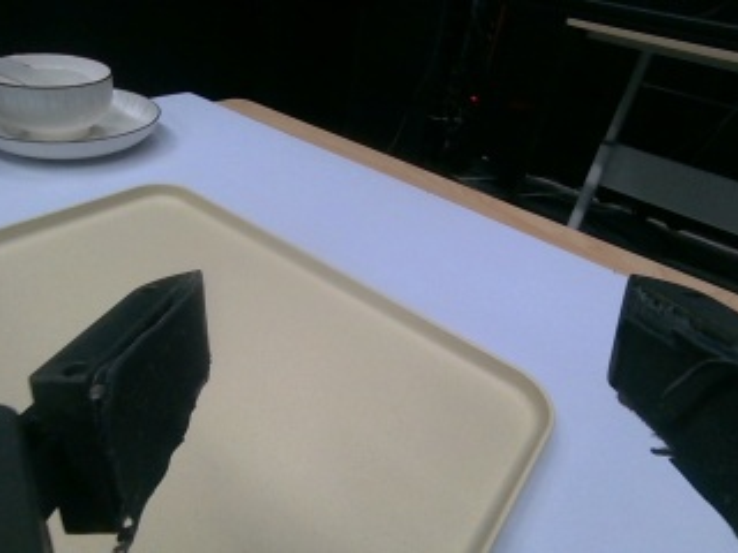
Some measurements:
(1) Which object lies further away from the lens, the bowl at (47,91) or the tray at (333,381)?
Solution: the bowl
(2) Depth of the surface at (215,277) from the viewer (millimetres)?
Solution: approximately 357 mm
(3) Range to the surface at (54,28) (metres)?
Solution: approximately 0.867 m
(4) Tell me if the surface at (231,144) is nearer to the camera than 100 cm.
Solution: yes
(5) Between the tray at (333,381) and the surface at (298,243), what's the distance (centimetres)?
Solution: approximately 15.6 cm
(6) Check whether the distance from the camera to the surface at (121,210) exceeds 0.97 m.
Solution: no
